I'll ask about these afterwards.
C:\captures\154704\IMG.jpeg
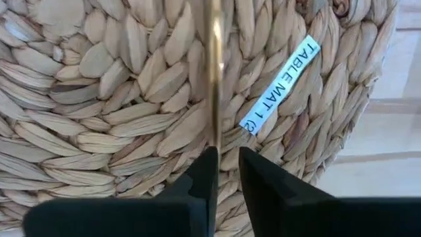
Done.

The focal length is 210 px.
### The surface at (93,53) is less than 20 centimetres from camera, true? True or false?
true

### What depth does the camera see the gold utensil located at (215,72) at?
12.2 centimetres

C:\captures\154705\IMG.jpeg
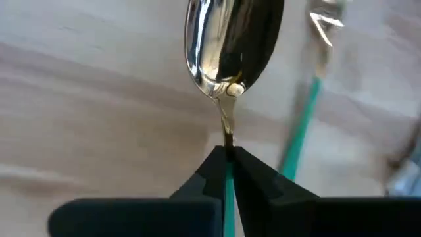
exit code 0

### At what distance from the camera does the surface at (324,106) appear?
15.9 centimetres

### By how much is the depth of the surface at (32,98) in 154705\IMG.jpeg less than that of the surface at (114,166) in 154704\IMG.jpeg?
2.3 centimetres

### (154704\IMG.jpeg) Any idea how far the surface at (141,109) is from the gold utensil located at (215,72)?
4.9 centimetres

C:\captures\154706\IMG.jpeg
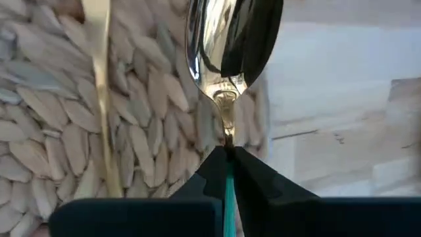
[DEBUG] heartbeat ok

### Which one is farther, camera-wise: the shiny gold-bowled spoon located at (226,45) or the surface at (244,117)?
the surface at (244,117)

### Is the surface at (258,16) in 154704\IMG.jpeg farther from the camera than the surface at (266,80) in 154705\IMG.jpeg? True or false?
false

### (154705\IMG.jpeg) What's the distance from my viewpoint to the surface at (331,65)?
15.5 centimetres

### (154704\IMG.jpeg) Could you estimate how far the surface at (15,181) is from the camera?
13.0 centimetres

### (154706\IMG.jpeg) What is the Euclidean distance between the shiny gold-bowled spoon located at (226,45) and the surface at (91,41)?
7.4 centimetres

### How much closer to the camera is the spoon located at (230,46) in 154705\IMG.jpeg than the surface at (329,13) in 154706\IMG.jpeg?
6.0 centimetres

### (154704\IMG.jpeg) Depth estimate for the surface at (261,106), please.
13.4 centimetres

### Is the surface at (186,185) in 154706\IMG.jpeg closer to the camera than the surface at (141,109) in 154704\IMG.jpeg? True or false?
true

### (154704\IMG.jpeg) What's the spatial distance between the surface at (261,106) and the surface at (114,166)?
10.1 centimetres

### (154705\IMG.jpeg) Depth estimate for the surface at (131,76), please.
12.3 centimetres

